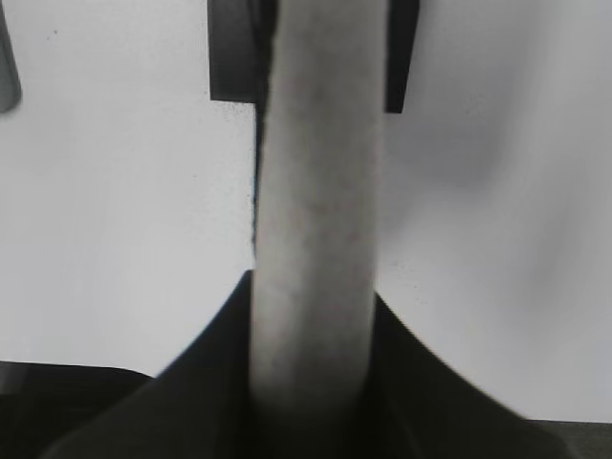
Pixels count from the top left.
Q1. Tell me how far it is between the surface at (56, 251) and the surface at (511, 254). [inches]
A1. Around 8.5 inches

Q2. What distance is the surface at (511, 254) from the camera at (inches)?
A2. Around 8.9 inches

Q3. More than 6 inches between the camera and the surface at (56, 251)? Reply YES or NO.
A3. YES

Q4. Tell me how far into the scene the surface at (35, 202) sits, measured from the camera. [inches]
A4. Around 8.3 inches

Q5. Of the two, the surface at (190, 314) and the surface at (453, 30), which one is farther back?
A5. The surface at (190, 314)

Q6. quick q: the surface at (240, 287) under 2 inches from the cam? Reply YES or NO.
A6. NO

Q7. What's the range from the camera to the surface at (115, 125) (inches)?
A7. Around 7.5 inches

